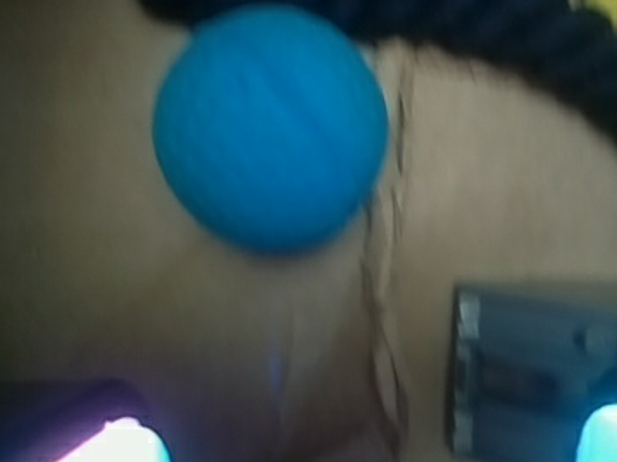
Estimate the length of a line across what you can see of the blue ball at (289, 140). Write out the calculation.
Physical span ≈ 5.0 cm
Endpoints: (174, 62), (367, 194)
Apparent span = √((367 − 174)² + (194 − 62)²) = 234 px
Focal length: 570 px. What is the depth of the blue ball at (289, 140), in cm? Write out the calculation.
Distance from the camera = focal length × physical span ÷ apparent span = 570 × 5.0 ÷ 234 = 12.2 cm
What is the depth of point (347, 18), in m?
0.145
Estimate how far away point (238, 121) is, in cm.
11.4
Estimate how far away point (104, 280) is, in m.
0.153
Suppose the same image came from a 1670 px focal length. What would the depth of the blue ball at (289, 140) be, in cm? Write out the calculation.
Distance from the camera = focal length × physical span ÷ apparent span = 1670 × 5.0 ÷ 234 = 35.7 cm
